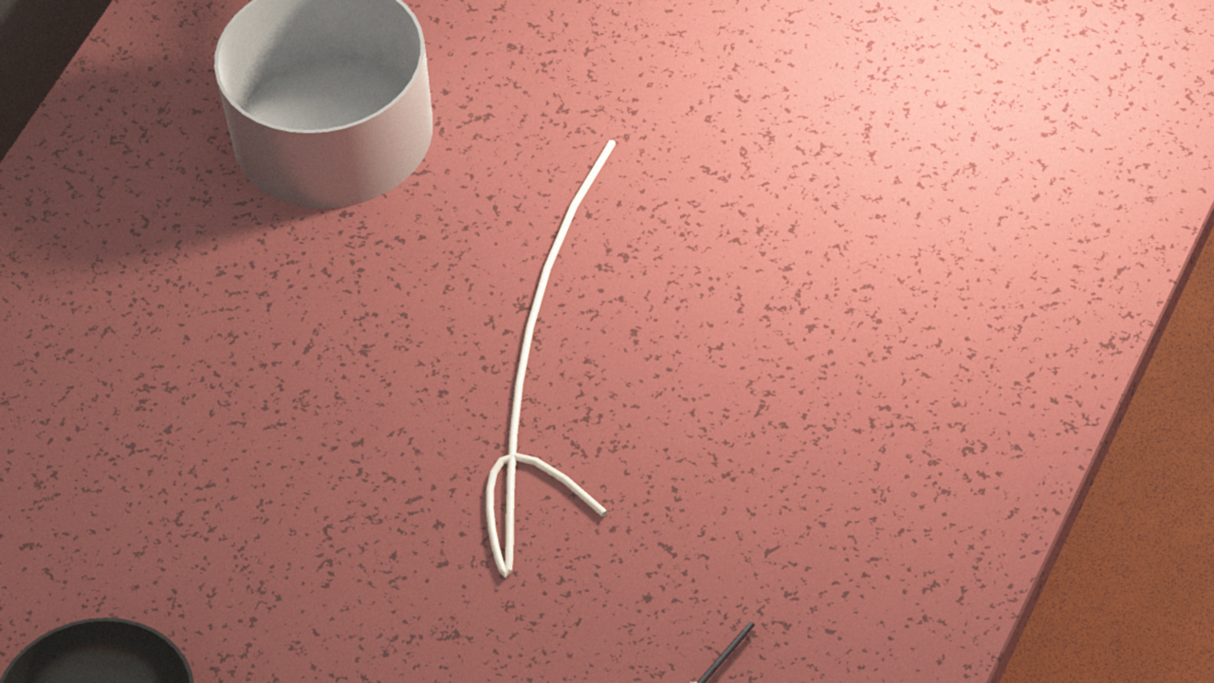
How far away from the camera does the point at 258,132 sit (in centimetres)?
356.6

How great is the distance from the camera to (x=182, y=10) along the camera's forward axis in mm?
3770

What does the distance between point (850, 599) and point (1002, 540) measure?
126 mm

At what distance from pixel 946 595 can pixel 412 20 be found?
0.671 meters

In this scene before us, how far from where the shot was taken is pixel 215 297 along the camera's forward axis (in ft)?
11.707

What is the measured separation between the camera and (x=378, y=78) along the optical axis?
370.1 cm

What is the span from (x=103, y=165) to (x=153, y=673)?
52.8cm

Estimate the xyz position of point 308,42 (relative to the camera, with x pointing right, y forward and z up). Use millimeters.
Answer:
(-247, 3701, 248)

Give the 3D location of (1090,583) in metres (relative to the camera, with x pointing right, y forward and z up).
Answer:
(0.465, 4.308, -0.233)

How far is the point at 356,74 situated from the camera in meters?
3.705

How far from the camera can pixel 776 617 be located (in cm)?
333.5

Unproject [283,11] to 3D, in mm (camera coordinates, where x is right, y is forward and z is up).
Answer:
(-265, 3666, 270)

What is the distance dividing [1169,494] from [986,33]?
32.41 inches

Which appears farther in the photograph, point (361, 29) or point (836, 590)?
point (361, 29)

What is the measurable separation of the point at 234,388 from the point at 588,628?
1.215 feet

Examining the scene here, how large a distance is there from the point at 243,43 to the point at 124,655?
58.2 cm

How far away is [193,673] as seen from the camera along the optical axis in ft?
10.951

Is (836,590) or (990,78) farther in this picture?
(990,78)

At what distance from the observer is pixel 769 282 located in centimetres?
353.9

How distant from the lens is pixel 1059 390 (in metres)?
3.451
